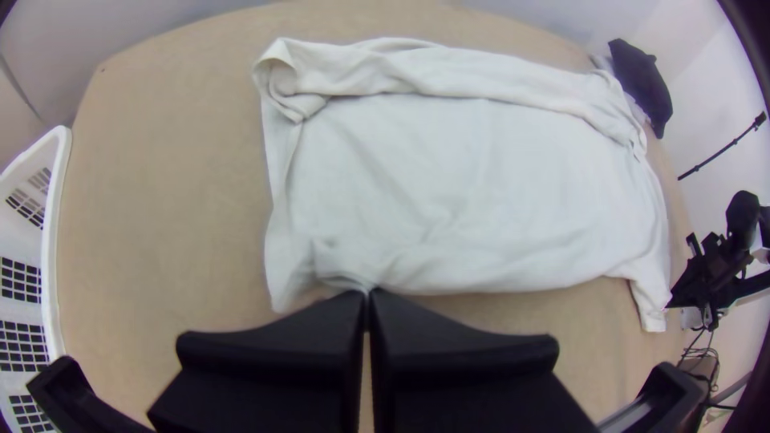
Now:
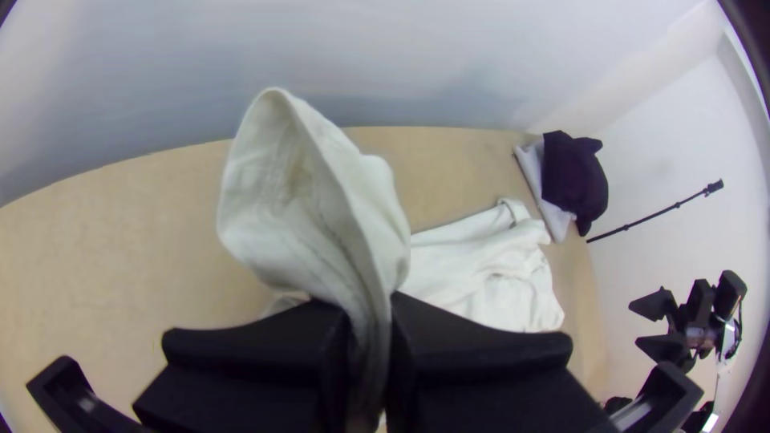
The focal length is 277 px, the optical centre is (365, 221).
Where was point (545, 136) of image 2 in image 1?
[610, 45]
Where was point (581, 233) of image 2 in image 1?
[658, 136]
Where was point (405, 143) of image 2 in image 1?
[516, 27]
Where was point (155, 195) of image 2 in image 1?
[355, 11]
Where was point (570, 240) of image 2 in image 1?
[650, 137]
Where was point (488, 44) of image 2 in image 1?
out of view
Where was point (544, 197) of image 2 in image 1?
[621, 89]
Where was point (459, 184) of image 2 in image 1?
[558, 58]
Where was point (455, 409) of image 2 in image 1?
on the gripper
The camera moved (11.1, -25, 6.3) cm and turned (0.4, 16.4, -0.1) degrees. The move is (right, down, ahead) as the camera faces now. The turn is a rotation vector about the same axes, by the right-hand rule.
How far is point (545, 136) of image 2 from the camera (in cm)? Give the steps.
Same point in image 1: (610, 45)
Lens distortion: too large to triangulate
Estimated depth ≈ 44.3 cm
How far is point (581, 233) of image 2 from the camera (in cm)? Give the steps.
Same point in image 1: (658, 136)
Lens distortion: too large to triangulate
Estimated depth ≈ 53.7 cm
